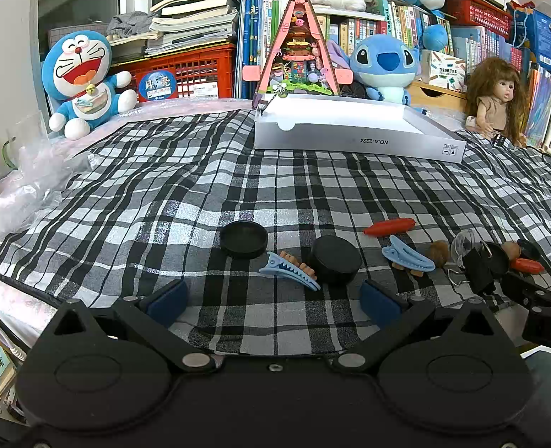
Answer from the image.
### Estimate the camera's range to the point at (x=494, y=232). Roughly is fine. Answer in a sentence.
The range from the camera to the point at (x=494, y=232) is 19 cm.

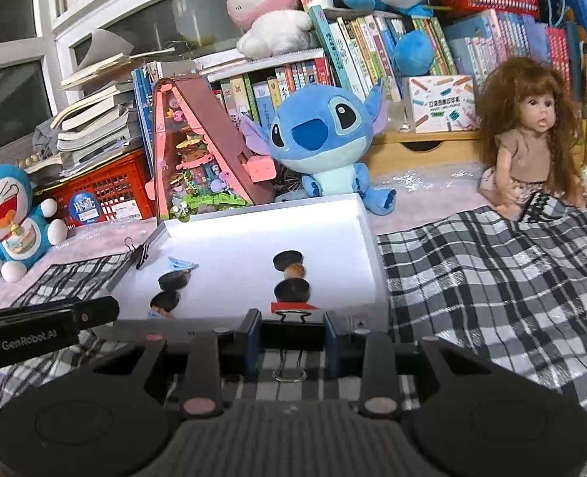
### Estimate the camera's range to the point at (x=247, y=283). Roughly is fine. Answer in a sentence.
The range from the camera to the point at (x=247, y=283) is 33 cm.

